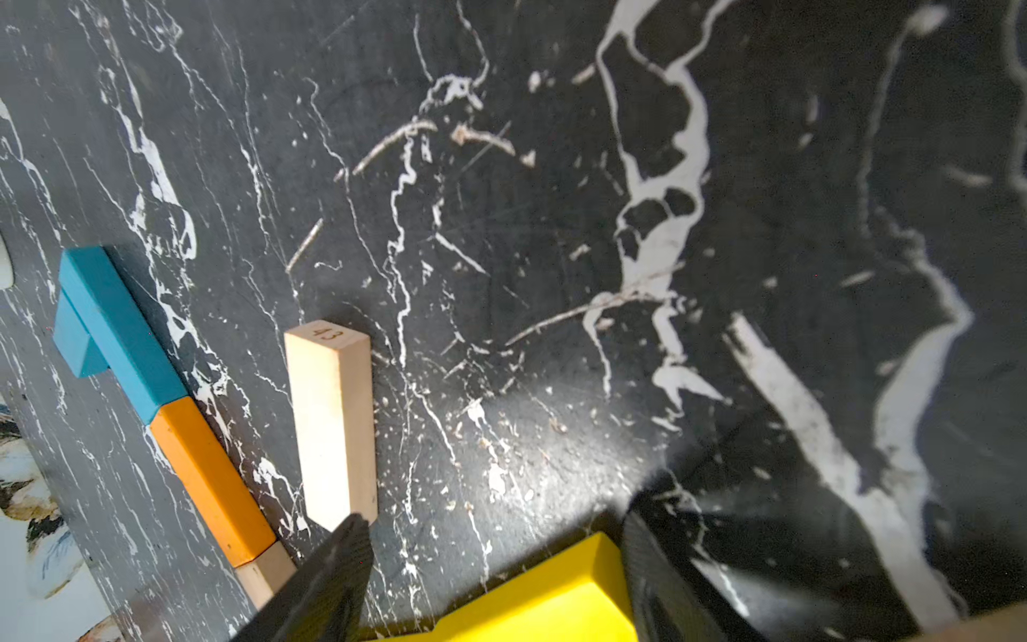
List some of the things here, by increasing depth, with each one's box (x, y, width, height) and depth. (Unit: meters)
natural wooden block: [285, 320, 93, 211]; 0.113 m
natural wooden block: [236, 541, 60, 69]; 0.185 m
blue block: [59, 247, 128, 178]; 0.187 m
orange block: [150, 397, 126, 171]; 0.188 m

